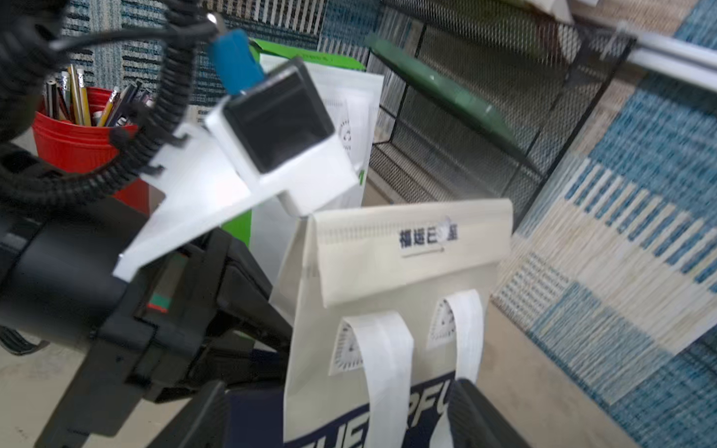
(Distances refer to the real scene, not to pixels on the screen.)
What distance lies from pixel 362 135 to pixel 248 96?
215mm

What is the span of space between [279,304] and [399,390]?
65mm

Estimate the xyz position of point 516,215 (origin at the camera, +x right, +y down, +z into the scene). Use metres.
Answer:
(0.259, -0.014, 0.567)

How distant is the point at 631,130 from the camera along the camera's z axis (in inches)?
17.83

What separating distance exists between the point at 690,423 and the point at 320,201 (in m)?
0.592

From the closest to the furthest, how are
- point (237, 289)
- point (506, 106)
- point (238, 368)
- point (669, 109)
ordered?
point (237, 289) < point (238, 368) < point (669, 109) < point (506, 106)

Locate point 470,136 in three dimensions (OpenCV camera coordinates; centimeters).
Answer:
(19.9, -14.8, 61.0)

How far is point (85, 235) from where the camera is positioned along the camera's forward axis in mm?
116

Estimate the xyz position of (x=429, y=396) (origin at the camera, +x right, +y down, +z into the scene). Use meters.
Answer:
(0.036, 0.083, 0.178)

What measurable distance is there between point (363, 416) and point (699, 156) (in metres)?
0.494

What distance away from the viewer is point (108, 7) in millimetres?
416

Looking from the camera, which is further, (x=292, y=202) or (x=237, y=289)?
(x=237, y=289)

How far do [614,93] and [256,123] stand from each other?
52.7cm

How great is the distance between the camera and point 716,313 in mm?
423

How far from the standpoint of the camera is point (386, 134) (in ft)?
2.466

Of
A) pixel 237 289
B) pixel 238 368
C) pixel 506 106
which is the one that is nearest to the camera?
pixel 237 289

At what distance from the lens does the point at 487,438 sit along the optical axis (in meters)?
0.076

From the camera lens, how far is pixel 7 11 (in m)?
0.076

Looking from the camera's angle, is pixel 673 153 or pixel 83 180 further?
pixel 673 153

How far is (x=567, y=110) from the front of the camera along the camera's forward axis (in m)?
0.474

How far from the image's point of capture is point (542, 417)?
17.53 inches

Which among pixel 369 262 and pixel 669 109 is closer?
pixel 369 262

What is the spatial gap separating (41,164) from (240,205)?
3.07 inches
